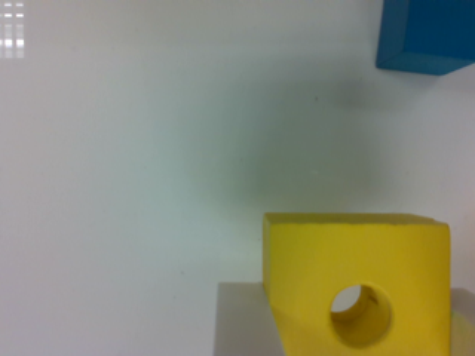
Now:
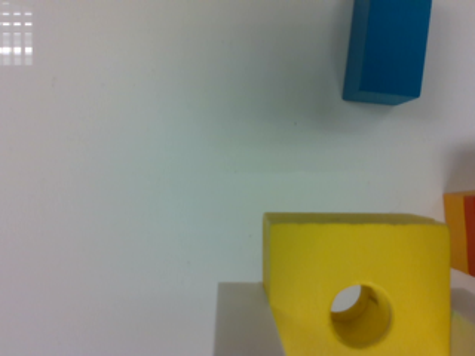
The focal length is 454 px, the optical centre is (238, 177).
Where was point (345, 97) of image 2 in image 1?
[380, 64]
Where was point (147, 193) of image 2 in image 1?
[133, 187]
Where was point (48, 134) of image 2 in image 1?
[9, 113]
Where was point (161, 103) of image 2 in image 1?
[149, 74]
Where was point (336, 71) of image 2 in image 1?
[368, 33]
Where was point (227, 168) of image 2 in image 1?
[233, 155]
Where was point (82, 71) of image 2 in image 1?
[50, 35]
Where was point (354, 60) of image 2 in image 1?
[392, 16]
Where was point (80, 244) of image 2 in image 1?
[50, 250]
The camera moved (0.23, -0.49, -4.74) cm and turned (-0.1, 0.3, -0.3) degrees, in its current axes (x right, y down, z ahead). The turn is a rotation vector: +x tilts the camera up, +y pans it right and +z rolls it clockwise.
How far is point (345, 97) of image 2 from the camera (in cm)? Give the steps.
Same point in image 1: (380, 64)
Lens distortion: small
Without the rotation = (380, 64) rotated by (0.1, -0.3, 0.3) degrees = (378, 64)
Disparity in x = 378 - 345 = 33 px
Pixels from centre = 378 - 238 = 140 px
Depth = (focal length * move right - pixels from centre * move ahead) / disparity = (454 * 0.23 - 140 * (-4.74)) / 33 = (104.42 - (-663.6)) / 33 = 768.02 / 33 = 23.3 cm
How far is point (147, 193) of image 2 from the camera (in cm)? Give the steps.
Same point in image 1: (133, 187)
Lens distortion: small
Without the rotation = (133, 187) rotated by (0.1, -0.3, 0.3) degrees = (130, 186)
Disparity in x = 130 - 147 = -17 px
Pixels from centre = 130 - 238 = -108 px
Depth = (focal length * move right - pixels from centre * move ahead) / disparity = (454 * 0.23 - (-108) * (-4.74)) / (-17) = (104.42 - 511.92) / (-17) = -407.5 / (-17) = 24.0 cm
